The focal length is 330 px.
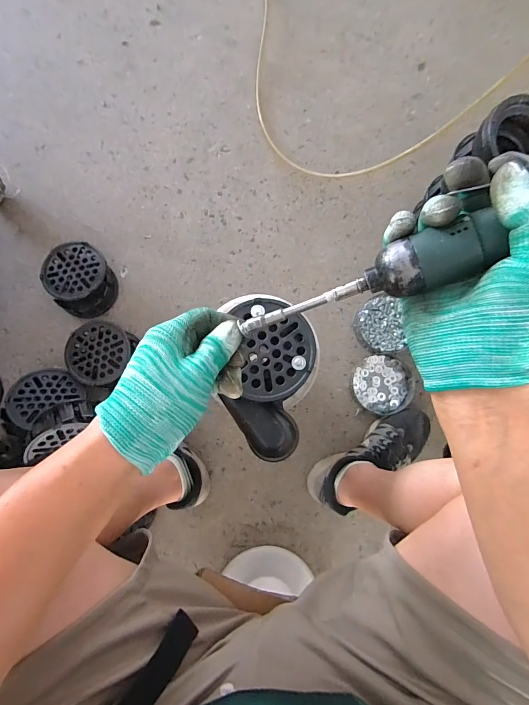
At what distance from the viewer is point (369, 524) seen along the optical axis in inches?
28.07

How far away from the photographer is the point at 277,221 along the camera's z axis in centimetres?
78.6

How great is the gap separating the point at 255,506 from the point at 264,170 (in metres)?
0.76

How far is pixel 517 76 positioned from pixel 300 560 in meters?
1.25

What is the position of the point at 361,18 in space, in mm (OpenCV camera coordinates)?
(246, -845, 848)

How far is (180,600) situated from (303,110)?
0.99 m

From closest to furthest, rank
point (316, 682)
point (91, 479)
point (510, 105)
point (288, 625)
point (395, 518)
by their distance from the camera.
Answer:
1. point (91, 479)
2. point (316, 682)
3. point (288, 625)
4. point (395, 518)
5. point (510, 105)

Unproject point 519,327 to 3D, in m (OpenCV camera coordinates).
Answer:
(0.146, -0.014, 0.192)

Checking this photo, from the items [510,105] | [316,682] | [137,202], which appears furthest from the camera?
[137,202]

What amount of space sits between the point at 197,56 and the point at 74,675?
1130mm

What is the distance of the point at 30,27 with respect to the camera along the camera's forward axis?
80.4 cm

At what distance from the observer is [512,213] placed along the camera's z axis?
0.611 feet

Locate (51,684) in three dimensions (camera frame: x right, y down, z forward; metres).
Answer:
(-0.174, 0.272, 0.274)

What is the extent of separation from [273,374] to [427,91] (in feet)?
2.85

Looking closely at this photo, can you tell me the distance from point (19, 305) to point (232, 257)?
0.50 metres

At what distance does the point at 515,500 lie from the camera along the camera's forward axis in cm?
21.5

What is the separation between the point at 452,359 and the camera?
220 mm

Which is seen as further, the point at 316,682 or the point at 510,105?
the point at 510,105

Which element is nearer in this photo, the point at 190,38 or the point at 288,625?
the point at 288,625

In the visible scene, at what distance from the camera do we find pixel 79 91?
79.5cm

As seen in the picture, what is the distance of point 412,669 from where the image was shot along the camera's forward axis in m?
0.31

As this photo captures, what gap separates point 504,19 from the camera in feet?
2.76

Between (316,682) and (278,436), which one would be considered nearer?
(316,682)
